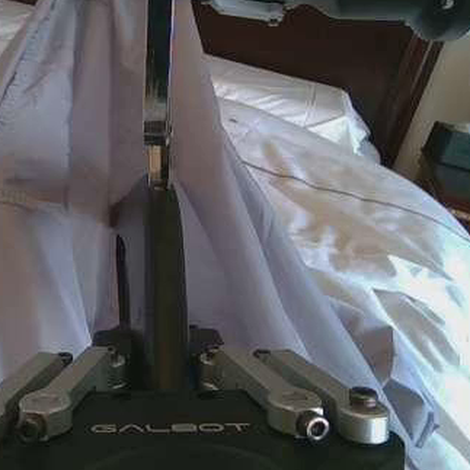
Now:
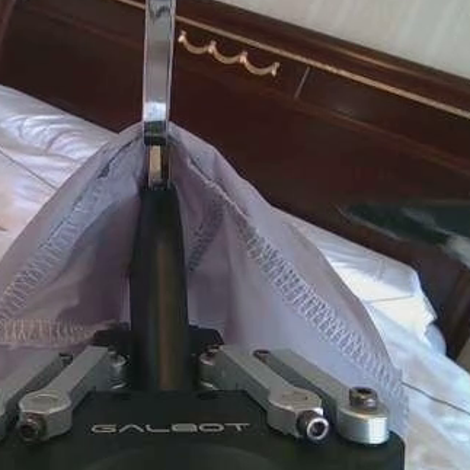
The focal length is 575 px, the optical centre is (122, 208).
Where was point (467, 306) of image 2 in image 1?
[398, 116]
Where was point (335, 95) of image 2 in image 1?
out of view
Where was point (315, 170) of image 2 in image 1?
hidden
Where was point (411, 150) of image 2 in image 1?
out of view
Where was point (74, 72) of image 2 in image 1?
out of view
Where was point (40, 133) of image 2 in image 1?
out of view
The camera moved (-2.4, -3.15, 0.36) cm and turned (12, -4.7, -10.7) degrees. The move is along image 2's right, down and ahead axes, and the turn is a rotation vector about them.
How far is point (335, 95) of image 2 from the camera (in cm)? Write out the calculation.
Match in image 1: out of view, so can't triangulate
Estimated depth ≈ 168.7 cm
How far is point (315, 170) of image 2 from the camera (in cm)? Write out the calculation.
Match in image 1: hidden, so can't triangulate
Estimated depth ≈ 172.9 cm
